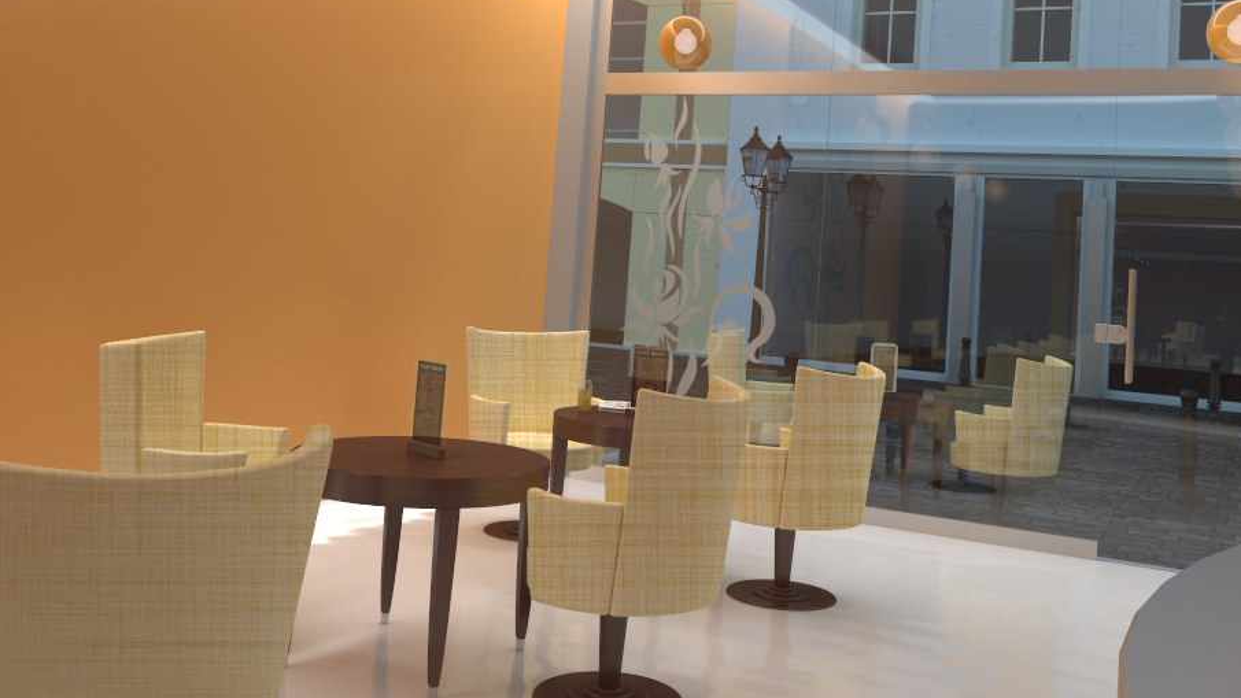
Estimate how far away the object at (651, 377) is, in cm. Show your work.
Opposite edges: (636, 345), (632, 409)
Real size ≈ 30.4 cm
Apparent size = √((636 - 632)² + (409 - 345)²) = 64 px
Focal length ≈ 1220 px
Depth = focal length · real size / apparent size = 1220 · 30.4 / 64 = 579.5 cm
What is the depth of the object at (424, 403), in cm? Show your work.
Opposite edges: (435, 361), (425, 456)
Real size ≈ 32.9 cm
Apparent size = √((435 - 425)² + (456 - 361)²) = 96 px
Depth = focal length · real size / apparent size = 1220 · 32.9 / 96 = 418.1 cm
